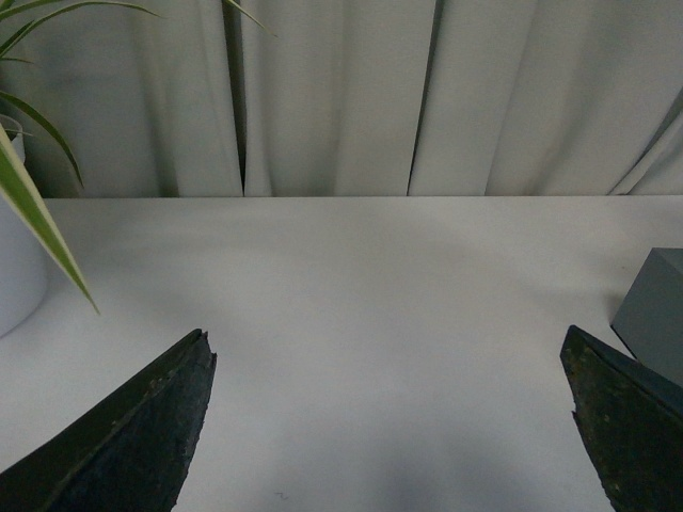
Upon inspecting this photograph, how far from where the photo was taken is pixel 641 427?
0.072m

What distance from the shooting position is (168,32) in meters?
0.421

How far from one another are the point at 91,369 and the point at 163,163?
0.294 m

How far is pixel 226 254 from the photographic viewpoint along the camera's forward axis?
442 millimetres

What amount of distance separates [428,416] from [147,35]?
441mm

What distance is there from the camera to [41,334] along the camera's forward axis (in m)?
0.332

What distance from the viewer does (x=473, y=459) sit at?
262mm

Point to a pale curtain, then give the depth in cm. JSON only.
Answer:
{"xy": [342, 96], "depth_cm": 48.2}

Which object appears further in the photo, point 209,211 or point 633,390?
point 209,211

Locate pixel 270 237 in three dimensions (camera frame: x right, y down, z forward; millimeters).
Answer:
(-79, -28, 475)

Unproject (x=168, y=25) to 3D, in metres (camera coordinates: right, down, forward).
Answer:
(-0.171, -0.234, 0.416)

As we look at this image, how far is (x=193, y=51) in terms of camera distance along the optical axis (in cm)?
43.1

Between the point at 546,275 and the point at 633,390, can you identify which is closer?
the point at 633,390

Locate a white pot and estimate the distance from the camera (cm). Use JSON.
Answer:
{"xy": [16, 268], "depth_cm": 32.1}

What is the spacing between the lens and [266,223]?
19.68 inches

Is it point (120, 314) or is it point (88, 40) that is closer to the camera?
point (120, 314)

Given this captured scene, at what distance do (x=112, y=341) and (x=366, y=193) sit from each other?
34.7cm

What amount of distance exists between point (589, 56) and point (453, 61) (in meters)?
0.160

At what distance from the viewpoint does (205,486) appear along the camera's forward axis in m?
0.241
